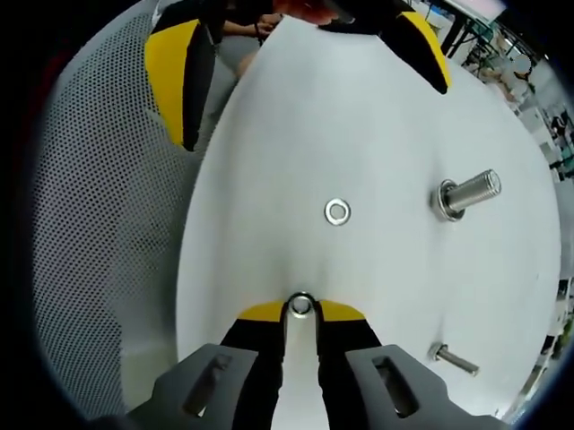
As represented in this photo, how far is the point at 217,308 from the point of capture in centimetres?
12.3

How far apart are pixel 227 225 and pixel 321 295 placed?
0.277 feet

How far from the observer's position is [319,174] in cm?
14.1

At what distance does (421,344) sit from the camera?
0.112 metres

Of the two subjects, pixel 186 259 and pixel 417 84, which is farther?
pixel 417 84

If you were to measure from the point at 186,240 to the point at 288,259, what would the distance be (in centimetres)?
8.1

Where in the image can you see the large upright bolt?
[466,192]

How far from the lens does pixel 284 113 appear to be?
15.3 cm

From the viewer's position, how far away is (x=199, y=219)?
0.447 ft

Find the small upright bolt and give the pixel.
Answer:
[456, 361]

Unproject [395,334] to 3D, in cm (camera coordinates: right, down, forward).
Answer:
(8.1, 9.2, 11.6)

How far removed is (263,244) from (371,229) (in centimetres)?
7.9

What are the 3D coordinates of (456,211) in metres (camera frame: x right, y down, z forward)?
(0.136, -0.006, 0.115)

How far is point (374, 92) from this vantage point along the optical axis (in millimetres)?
159

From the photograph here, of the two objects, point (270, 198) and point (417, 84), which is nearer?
point (270, 198)

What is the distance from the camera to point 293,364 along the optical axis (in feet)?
0.374

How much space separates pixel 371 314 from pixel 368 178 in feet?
0.344

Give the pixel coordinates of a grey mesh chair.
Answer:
[108,233]

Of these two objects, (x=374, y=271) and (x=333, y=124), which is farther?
(x=333, y=124)

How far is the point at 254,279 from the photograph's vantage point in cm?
12.7

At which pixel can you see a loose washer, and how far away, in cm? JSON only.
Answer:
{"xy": [338, 212], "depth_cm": 13.5}
